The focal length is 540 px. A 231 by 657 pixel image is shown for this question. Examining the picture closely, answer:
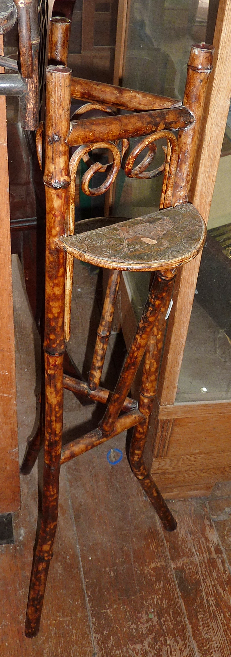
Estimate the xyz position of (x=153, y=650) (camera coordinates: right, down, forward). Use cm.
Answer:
(8, 65, 108)

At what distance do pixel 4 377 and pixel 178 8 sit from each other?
75cm

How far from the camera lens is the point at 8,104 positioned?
146cm

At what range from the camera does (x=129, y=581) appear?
118 centimetres

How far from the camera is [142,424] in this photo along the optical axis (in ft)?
3.36

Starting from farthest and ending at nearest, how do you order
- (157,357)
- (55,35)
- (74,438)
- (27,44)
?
(74,438), (157,357), (55,35), (27,44)

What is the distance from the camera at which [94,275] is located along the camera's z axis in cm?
204

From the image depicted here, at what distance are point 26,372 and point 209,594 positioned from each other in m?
0.79

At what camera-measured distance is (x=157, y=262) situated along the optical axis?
0.61 metres

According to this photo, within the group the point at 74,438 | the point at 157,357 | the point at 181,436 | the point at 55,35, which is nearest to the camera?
the point at 55,35

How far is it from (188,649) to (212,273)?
762 mm

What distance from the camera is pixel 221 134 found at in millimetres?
844

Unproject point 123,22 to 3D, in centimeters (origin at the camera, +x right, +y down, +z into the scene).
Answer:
(2, -82, 143)

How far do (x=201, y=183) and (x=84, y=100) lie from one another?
9.8 inches

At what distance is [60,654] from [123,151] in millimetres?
952

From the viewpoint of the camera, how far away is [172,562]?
122 centimetres

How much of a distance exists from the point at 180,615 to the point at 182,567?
104 millimetres

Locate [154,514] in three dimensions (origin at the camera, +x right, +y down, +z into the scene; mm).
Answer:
(96, 456, 1313)

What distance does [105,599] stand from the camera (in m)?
1.14

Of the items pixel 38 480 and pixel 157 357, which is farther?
pixel 38 480

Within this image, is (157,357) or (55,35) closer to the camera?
(55,35)

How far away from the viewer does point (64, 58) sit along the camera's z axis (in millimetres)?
730

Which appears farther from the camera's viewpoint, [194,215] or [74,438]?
[74,438]
